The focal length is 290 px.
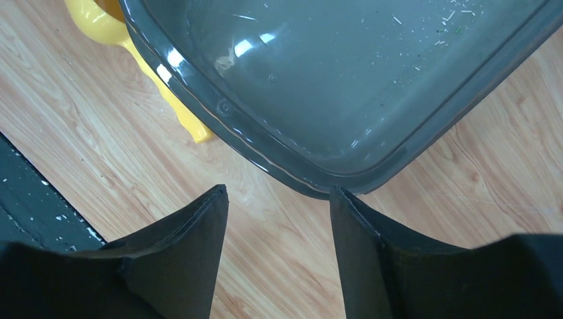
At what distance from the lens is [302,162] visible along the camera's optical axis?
0.593 feet

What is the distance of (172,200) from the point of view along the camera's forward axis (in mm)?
319

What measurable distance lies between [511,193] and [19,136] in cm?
53.4

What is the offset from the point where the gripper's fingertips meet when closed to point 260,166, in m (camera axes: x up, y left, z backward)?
(0.011, 0.008, -0.071)

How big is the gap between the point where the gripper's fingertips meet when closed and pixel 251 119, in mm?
52

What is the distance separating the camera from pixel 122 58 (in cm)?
29.1

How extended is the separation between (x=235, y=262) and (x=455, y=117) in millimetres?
265

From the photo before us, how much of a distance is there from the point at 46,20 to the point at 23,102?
0.092 metres

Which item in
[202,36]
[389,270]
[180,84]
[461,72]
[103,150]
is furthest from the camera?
[103,150]

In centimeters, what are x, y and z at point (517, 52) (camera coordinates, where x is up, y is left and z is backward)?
(6.8, -15.4, -18.1)

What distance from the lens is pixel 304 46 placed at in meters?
0.273

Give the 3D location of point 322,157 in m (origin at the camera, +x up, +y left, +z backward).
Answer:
(0.001, -0.044, -0.290)

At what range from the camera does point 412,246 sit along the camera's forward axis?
7.0cm

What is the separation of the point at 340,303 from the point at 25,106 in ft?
1.366

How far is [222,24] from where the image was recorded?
275 mm

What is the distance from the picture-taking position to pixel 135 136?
0.307 metres

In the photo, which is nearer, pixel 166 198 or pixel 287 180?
pixel 287 180

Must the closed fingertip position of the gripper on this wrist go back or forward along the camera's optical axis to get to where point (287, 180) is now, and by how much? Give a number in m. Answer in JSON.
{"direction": "forward", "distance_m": 0.073}

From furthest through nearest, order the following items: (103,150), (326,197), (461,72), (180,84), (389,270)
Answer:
(103,150), (461,72), (326,197), (180,84), (389,270)

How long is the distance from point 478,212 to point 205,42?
1.082ft

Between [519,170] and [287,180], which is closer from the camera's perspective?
[287,180]

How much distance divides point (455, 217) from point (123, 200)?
36.5 centimetres

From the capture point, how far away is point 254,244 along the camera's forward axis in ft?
1.060

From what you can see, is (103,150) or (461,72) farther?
(103,150)

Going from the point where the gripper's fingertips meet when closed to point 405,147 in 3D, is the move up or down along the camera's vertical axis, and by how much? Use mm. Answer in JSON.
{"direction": "up", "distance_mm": 25}

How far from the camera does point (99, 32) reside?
24.1 cm

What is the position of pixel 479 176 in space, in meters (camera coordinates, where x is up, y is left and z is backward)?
(-0.019, -0.206, -0.289)
